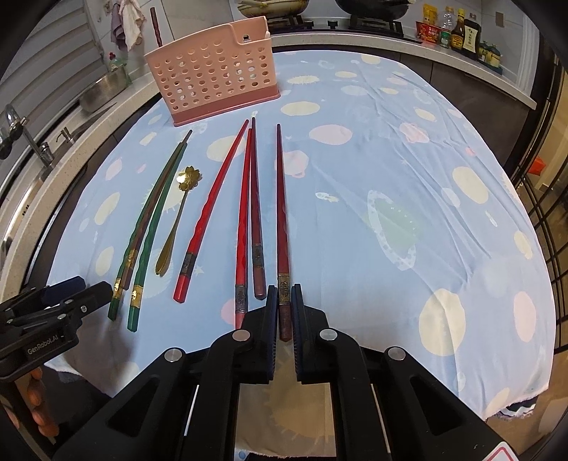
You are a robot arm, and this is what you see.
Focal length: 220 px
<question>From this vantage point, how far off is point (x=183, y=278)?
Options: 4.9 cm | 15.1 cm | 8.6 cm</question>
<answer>15.1 cm</answer>
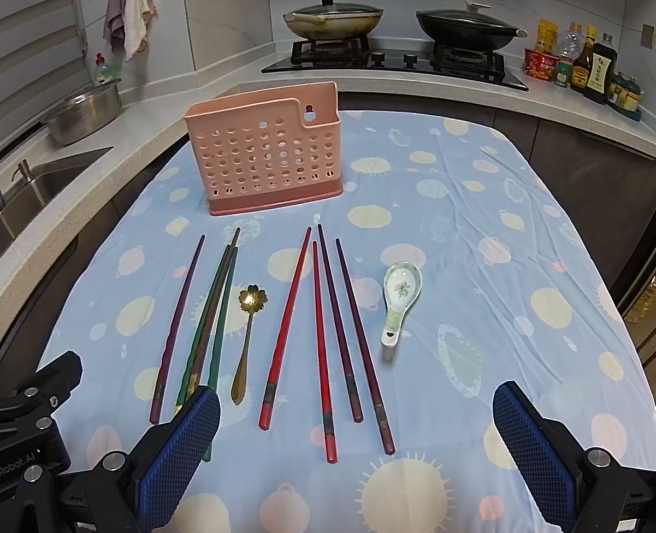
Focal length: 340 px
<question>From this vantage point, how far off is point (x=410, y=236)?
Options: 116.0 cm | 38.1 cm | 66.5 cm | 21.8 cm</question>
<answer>38.1 cm</answer>
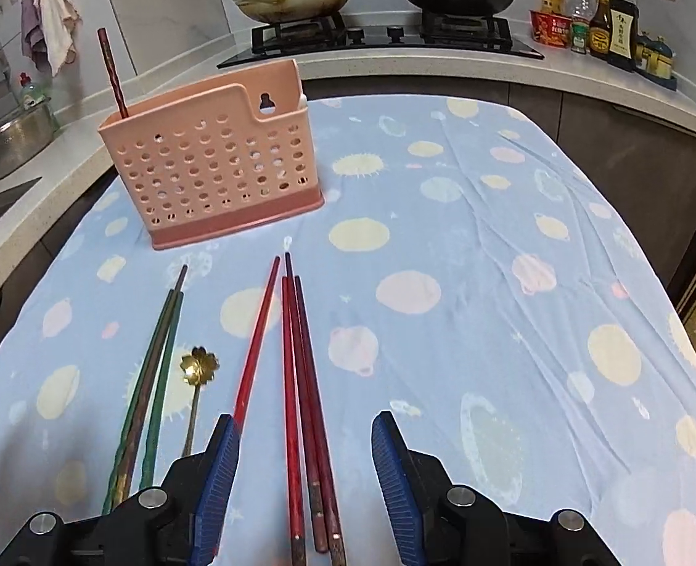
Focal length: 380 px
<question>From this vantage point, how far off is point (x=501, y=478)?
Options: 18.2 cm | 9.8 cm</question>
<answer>18.2 cm</answer>
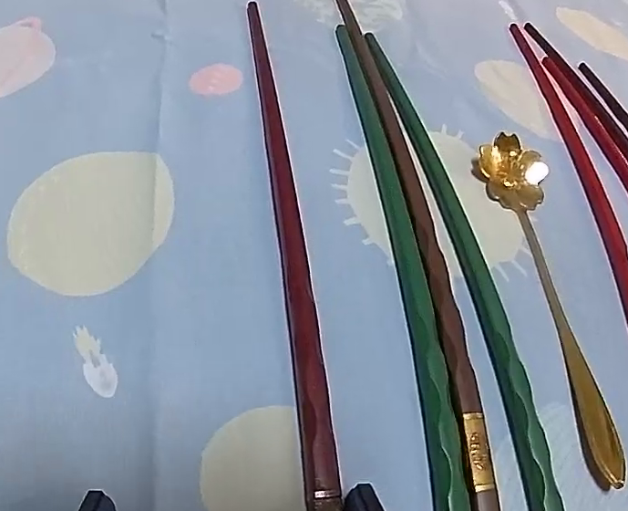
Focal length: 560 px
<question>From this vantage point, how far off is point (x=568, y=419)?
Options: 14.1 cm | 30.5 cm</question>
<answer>14.1 cm</answer>
